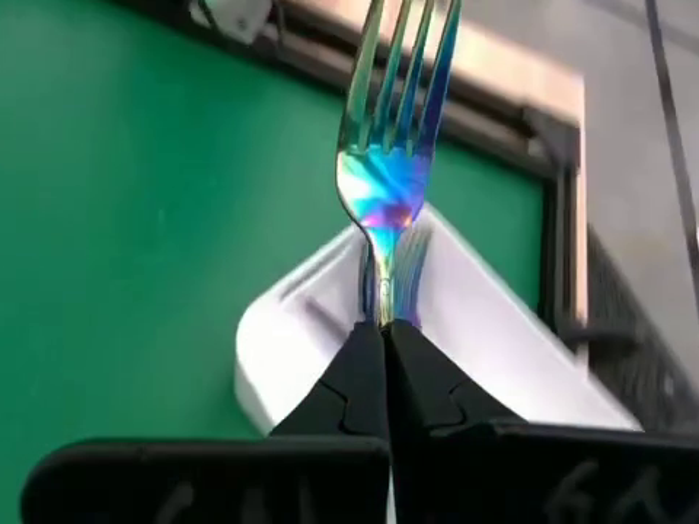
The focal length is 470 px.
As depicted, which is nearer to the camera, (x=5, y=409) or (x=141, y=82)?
(x=5, y=409)

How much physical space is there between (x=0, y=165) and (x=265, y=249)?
0.174 meters

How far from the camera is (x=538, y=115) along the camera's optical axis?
1.449 feet

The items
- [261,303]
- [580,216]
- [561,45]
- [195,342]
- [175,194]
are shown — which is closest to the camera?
[261,303]

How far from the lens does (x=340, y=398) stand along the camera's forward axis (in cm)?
6.8

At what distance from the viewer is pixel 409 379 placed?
0.252 ft

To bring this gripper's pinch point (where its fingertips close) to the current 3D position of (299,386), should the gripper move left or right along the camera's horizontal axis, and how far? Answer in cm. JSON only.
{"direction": "left", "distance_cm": 3.4}

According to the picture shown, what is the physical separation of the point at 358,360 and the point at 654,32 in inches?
123.59

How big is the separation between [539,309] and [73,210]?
0.341 m

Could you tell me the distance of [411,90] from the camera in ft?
0.398

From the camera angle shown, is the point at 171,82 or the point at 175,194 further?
the point at 171,82

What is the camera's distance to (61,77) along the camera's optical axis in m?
0.324

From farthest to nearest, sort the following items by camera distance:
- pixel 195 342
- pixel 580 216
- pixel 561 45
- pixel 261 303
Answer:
pixel 561 45, pixel 580 216, pixel 195 342, pixel 261 303

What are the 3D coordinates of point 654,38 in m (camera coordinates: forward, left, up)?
(2.494, -1.559, 1.146)

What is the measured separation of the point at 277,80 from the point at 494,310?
25.8 cm

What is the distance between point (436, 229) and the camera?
270 mm

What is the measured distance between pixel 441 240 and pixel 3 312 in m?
0.248

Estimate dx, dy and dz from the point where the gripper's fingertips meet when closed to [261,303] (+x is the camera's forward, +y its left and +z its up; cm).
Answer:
(10.6, 4.5, 0.0)

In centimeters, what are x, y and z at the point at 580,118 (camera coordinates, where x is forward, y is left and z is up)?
(46.9, -22.3, 13.9)

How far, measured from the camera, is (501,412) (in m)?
0.067

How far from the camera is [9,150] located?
0.948 ft

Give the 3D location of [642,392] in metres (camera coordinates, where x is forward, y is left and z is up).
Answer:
(0.366, -0.221, -0.099)

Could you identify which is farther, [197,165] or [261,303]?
[197,165]

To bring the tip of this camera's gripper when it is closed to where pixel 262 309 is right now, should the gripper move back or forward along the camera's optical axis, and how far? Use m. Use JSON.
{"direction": "forward", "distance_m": 0.105}

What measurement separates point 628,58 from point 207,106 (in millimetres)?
2565

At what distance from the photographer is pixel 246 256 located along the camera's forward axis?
313 millimetres

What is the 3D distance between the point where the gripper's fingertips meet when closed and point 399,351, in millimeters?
22
